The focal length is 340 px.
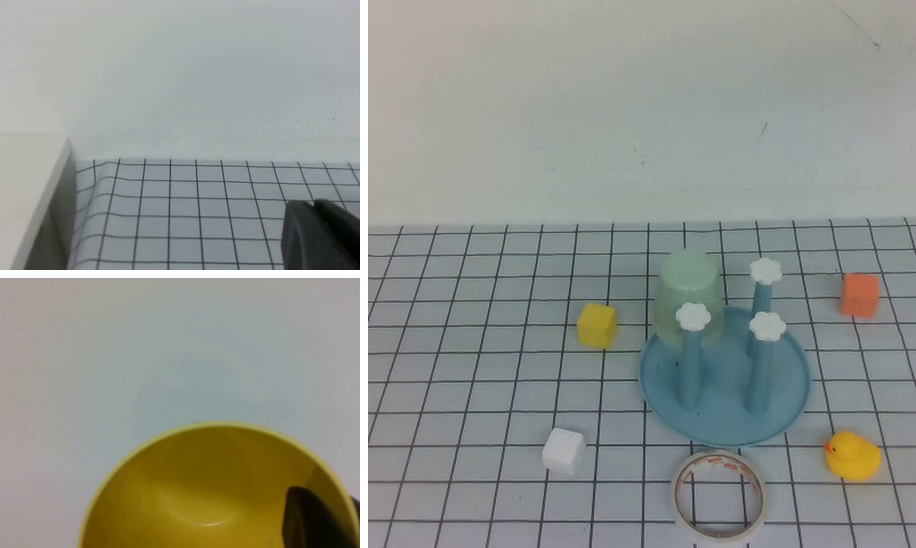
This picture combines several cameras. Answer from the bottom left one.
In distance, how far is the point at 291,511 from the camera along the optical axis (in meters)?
0.106

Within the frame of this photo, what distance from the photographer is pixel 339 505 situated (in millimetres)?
100

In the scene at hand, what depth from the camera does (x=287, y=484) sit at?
13.9cm
